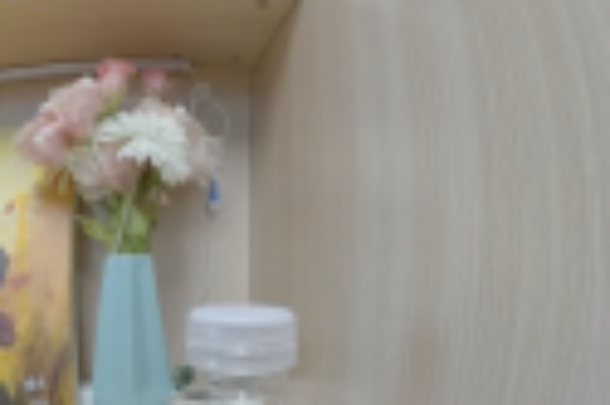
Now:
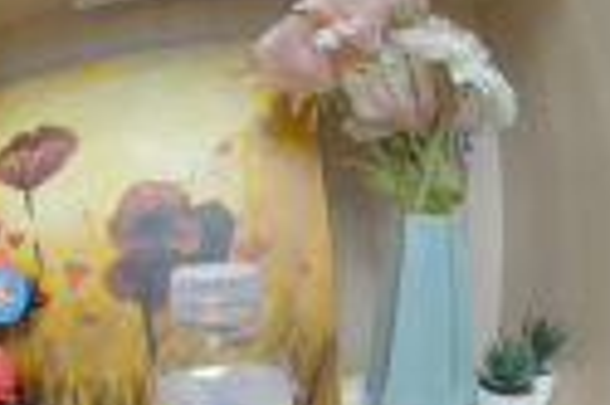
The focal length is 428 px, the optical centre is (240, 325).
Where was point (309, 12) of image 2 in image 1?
[47, 112]
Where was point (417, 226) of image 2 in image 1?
[114, 263]
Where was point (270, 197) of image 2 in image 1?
[33, 243]
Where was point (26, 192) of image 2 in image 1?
out of view
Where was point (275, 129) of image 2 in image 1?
[44, 192]
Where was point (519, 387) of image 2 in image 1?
hidden
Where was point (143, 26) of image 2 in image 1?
out of view
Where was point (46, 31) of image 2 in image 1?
out of view
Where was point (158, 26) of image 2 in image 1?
out of view
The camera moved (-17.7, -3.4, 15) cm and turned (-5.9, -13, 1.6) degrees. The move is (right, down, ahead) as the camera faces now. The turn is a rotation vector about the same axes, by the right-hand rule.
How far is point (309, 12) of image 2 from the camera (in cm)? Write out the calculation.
Match in image 1: (47, 112)
Lens distortion: too large to triangulate
Estimated depth ≈ 24.7 cm
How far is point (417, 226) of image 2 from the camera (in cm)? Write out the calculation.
Match in image 1: (114, 263)
Lens distortion: too large to triangulate
Estimated depth ≈ 31.0 cm
